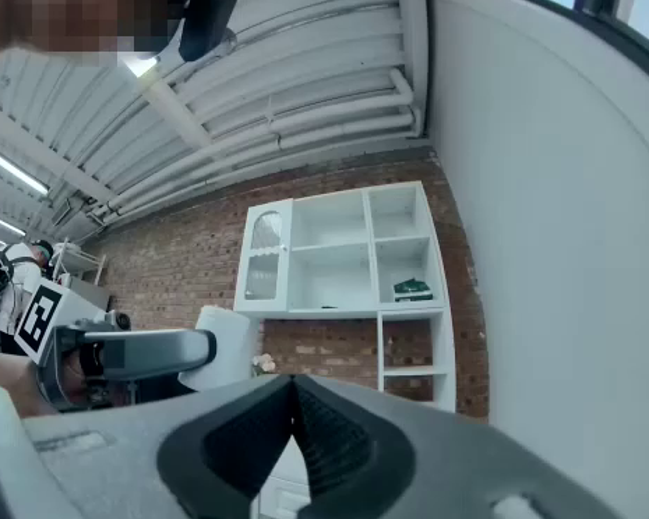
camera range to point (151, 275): 1.8 metres.
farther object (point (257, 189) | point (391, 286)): Point (257, 189).
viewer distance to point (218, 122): 1.7 metres.
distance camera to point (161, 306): 1.6 metres.
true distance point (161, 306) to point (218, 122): 1.9 metres.
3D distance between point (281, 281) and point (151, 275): 1.7 metres.
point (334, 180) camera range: 1.7 metres.
